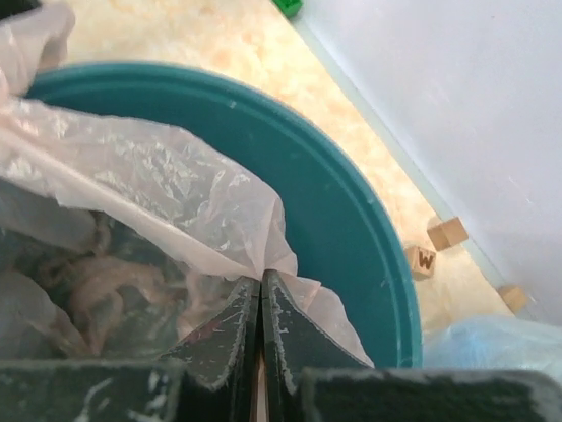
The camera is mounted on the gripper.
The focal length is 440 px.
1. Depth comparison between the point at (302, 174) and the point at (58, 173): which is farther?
The point at (302, 174)
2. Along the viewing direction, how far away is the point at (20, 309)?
204 mm
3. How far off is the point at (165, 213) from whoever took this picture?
152 mm
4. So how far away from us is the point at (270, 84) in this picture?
552 mm
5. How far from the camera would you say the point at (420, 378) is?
33 mm
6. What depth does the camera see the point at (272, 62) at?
563 mm
